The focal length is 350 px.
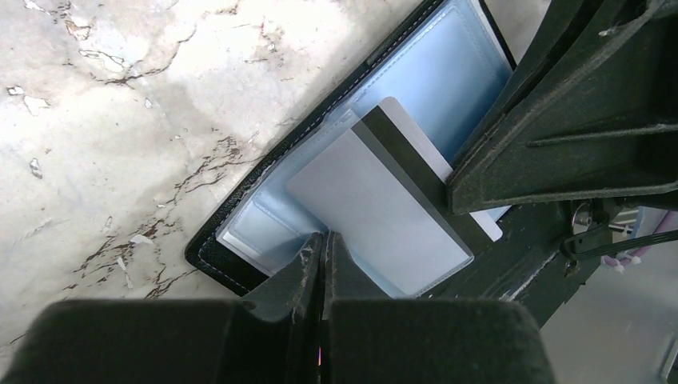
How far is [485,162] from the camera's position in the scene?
0.411 feet

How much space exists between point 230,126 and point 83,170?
47 mm

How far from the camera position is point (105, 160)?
0.108m

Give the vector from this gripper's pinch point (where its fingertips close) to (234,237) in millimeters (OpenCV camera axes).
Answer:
(-34, -3, -16)

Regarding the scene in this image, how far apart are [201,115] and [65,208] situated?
50 millimetres

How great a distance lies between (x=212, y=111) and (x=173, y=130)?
14mm

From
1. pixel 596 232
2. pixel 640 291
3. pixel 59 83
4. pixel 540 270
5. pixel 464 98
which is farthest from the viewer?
pixel 640 291

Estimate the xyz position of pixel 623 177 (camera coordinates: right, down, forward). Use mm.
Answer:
(105, -7, 128)

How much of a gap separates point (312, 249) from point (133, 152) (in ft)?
0.217

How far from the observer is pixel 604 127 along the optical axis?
0.119 metres

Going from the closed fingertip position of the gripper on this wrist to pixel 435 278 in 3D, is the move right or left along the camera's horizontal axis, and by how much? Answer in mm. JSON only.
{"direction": "right", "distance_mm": 48}

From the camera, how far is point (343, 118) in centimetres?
14.2

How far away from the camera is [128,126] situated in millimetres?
109

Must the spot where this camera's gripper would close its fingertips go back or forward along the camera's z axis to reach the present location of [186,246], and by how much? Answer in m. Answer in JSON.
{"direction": "back", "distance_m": 0.023}

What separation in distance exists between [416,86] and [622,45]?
0.071 meters

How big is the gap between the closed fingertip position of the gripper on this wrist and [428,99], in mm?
78

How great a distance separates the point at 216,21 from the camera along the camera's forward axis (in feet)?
0.384

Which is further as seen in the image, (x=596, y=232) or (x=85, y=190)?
(x=596, y=232)

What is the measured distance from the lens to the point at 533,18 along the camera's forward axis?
209mm

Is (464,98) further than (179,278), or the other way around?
(464,98)

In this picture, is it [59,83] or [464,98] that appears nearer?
[59,83]

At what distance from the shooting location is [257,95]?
12.9 centimetres

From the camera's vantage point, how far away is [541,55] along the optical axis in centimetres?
12.3

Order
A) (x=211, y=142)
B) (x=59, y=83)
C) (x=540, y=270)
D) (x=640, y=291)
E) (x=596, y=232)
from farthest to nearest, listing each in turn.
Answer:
1. (x=640, y=291)
2. (x=596, y=232)
3. (x=540, y=270)
4. (x=211, y=142)
5. (x=59, y=83)

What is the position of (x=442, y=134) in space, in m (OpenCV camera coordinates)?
(0.047, -0.029, 0.161)

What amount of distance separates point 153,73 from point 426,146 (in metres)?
0.096

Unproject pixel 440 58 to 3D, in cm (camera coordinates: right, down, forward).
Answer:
(4.4, -6.1, 15.2)
